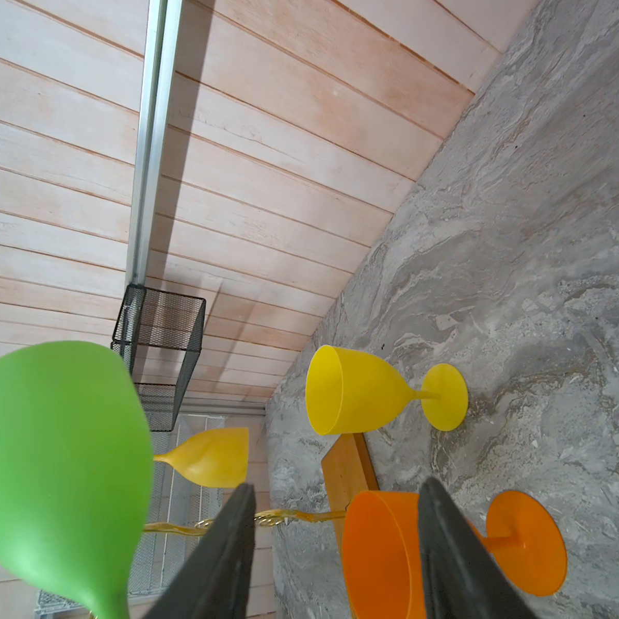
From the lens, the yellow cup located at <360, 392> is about 331mm away.
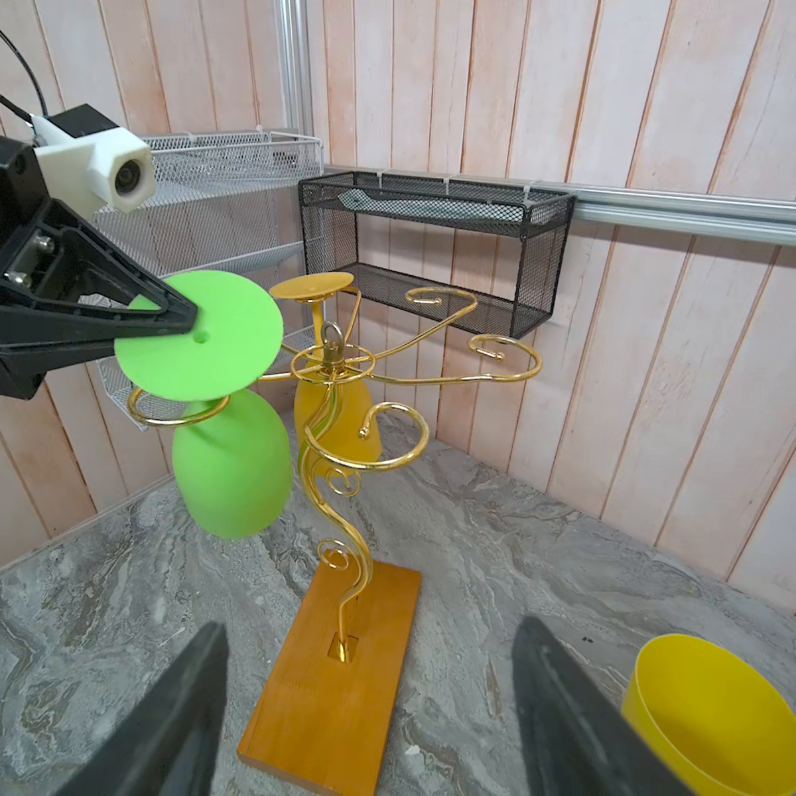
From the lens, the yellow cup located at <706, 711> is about 301mm away.
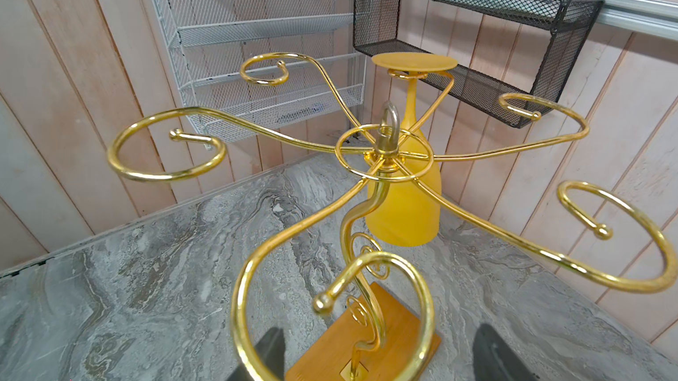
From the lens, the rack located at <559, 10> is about 293mm away.
